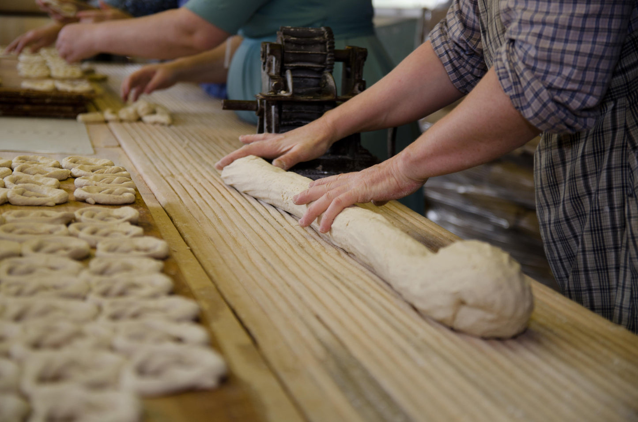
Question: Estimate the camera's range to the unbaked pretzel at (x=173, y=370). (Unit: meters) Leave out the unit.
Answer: 0.691

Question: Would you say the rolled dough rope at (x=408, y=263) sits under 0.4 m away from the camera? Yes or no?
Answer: no

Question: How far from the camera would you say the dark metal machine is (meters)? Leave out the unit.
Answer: 1.332

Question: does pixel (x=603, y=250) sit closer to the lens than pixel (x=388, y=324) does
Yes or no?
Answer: no

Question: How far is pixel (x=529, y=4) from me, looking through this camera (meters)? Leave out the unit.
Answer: 0.851

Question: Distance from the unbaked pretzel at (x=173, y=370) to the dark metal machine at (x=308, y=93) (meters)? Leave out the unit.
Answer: 0.759

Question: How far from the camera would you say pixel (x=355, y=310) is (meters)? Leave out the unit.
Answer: 0.832

